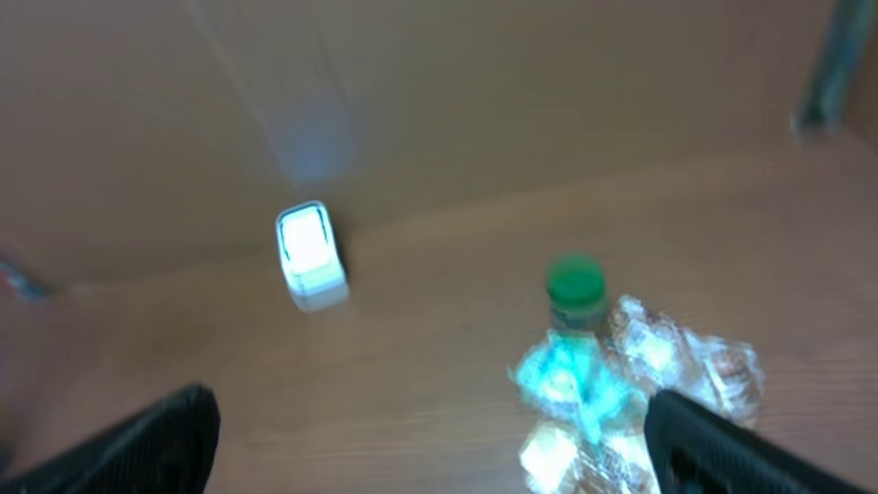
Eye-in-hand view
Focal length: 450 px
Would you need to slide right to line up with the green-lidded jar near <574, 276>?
yes
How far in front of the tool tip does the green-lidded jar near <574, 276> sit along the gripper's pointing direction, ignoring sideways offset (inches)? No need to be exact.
15 inches
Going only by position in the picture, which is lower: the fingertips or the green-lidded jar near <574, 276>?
the fingertips
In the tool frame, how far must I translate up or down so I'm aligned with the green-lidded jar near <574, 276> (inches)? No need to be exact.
down 7 inches
